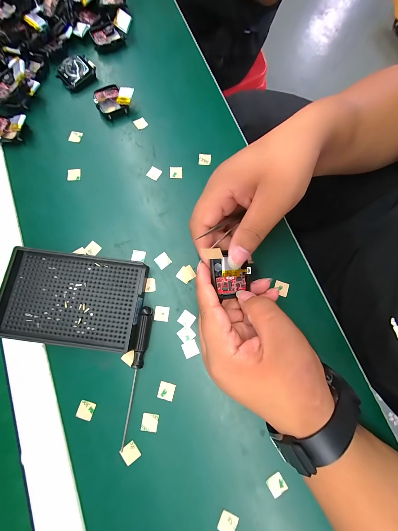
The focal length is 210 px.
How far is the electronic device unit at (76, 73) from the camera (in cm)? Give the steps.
Opposite edges: (62, 83), (91, 60)
Actual size ≈ 5.0 cm
Apparent size = √((91 − 62)² + (83 − 60)²) = 37 px
Depth = focal length × actual size / apparent size = 210 × 5.0 / 37 = 28.4 cm
